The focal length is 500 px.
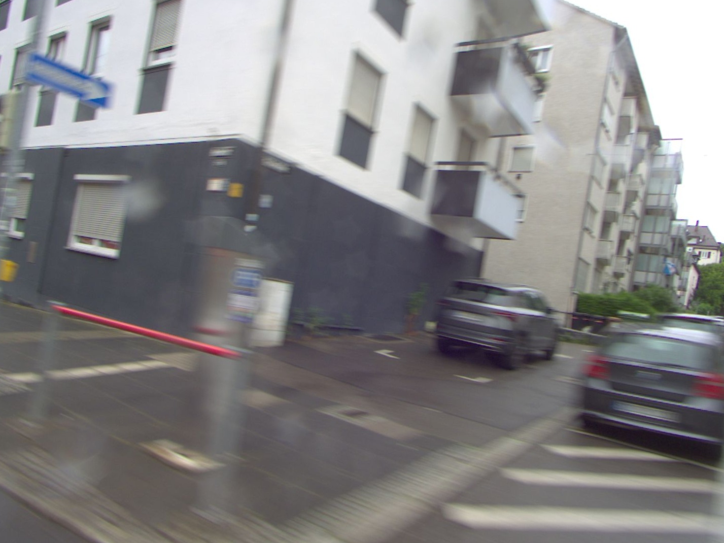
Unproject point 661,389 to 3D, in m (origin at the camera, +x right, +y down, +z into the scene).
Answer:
(3.37, 1.28, 5.51)

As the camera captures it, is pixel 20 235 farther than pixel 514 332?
Yes

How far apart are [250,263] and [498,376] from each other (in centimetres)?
646

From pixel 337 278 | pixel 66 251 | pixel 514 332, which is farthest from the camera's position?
pixel 66 251

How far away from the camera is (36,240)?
11795 millimetres

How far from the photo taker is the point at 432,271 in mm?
13228

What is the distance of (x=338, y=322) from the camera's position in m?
10.3

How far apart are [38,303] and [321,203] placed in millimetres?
7014

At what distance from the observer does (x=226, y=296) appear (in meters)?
3.73

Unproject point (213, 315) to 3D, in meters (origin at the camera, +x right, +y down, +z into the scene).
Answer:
(-1.09, 0.32, 3.70)

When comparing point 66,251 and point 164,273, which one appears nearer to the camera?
point 164,273

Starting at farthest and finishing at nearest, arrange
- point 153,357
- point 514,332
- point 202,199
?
point 514,332 → point 202,199 → point 153,357

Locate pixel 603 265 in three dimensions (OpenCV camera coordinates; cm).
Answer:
(1443, -36, 2969)

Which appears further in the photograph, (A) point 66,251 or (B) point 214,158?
(A) point 66,251

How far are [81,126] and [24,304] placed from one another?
13.7ft

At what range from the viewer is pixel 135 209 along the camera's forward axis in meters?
9.38

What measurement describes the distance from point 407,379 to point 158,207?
521 centimetres

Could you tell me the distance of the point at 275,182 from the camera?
8.58 meters

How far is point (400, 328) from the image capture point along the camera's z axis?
12271 millimetres

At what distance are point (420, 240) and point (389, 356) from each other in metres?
4.02

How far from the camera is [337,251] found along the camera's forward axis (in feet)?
33.0

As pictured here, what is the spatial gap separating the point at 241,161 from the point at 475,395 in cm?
498

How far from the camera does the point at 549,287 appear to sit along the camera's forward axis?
25.5 metres
